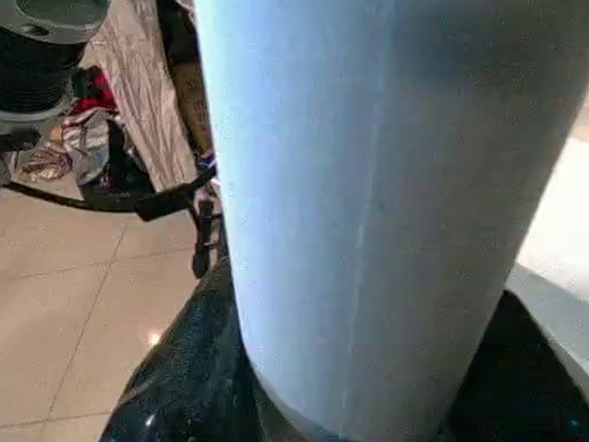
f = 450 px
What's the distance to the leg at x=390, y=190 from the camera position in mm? 46 mm
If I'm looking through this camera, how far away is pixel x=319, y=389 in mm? 64 mm
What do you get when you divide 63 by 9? Dividing 63 by 9 gives 7.
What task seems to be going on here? Someone or something seems to be handling a large pale cylinder, but the exact task isn't clear.
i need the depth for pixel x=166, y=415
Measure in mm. 60 mm
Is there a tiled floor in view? Yes, on the left.
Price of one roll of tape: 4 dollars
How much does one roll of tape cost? 4 dollars
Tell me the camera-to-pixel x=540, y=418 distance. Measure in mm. 61 mm
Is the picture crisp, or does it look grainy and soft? It looks grainy and a bit soft.
